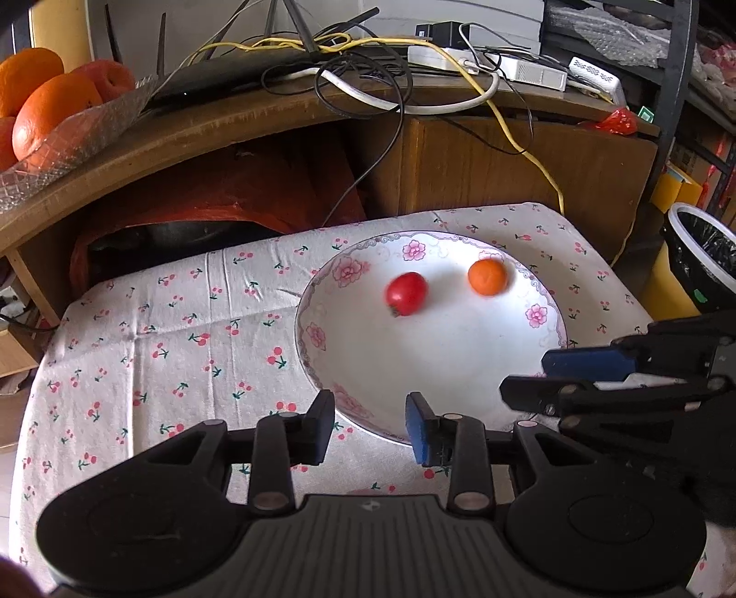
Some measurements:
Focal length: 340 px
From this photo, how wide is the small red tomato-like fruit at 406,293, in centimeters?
3.4
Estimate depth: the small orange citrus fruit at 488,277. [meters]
0.249
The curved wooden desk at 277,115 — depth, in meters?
0.217
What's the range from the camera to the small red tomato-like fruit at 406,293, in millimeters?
245
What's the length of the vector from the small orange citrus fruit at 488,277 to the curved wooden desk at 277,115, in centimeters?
20.3
